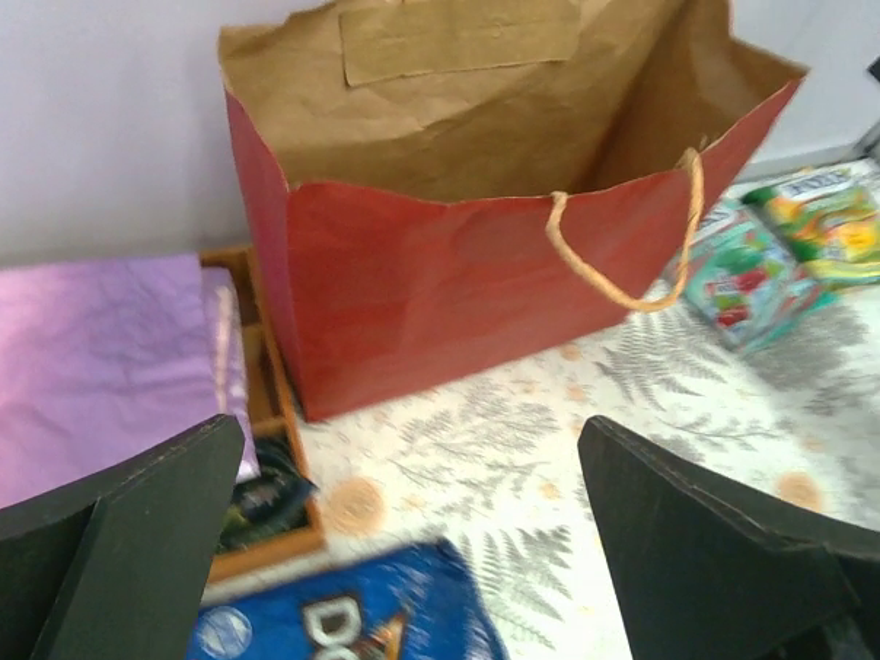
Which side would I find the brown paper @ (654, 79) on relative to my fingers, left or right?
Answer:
Right
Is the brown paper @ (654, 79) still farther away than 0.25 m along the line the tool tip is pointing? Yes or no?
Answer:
Yes
